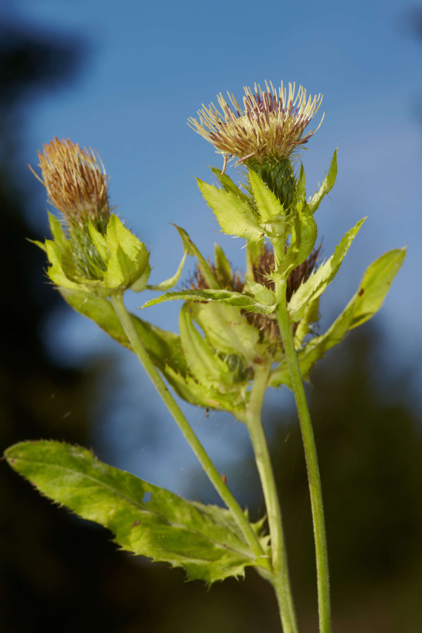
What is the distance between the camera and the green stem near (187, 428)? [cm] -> 13.9 cm
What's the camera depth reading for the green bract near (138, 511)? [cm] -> 14.3 cm
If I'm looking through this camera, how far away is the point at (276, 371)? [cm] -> 15.6 cm
